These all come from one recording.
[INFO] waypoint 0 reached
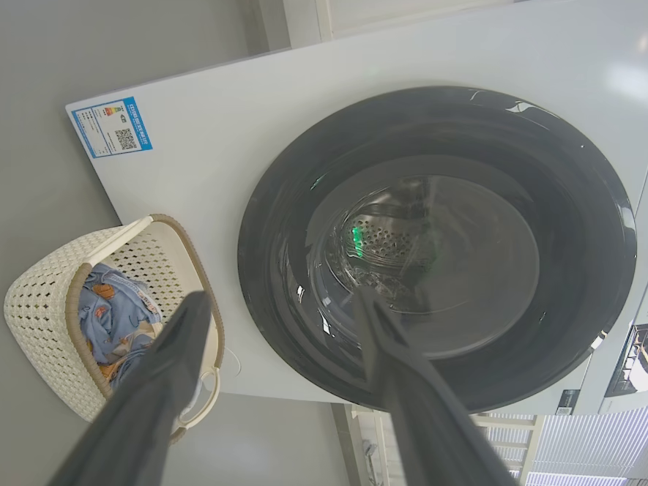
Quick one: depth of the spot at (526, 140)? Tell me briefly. 36.6 cm or so.
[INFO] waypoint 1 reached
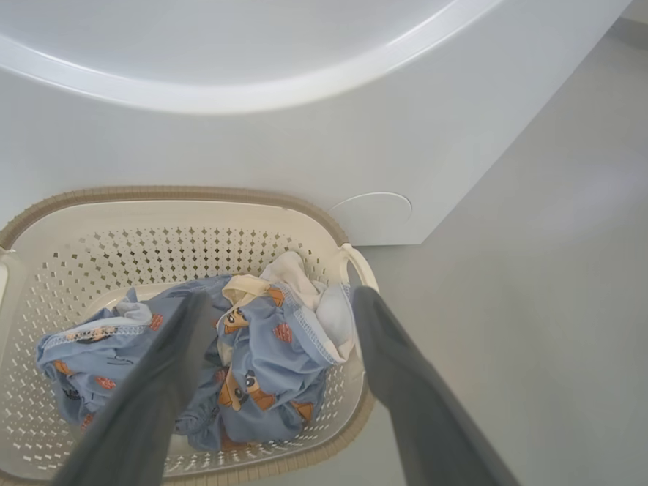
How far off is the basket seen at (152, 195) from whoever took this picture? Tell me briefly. It's about 30.0 cm away.
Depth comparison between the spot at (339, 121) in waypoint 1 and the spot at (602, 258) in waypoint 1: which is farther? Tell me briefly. The spot at (602, 258) in waypoint 1 sits farther back.
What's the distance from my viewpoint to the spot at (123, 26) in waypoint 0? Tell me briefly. Close to 57.1 cm.
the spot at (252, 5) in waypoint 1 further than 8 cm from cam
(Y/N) Y.
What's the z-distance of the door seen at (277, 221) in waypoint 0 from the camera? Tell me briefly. Depth: 45.0 cm.
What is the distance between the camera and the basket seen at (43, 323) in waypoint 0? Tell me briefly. Looks like 34.9 cm.
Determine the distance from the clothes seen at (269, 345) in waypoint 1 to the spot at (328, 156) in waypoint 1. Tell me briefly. Approximately 16.1 cm.
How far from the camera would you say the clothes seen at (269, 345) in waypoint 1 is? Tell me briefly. Roughly 26.8 cm from the viewpoint.
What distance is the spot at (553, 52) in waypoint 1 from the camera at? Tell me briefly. Estimated at 25.9 cm.
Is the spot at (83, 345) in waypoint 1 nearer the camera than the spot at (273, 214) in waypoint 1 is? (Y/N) Y.
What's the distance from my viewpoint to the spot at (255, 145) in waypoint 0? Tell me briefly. About 42.5 cm from the camera.
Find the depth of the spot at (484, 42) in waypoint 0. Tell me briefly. I'd estimate 34.3 cm.
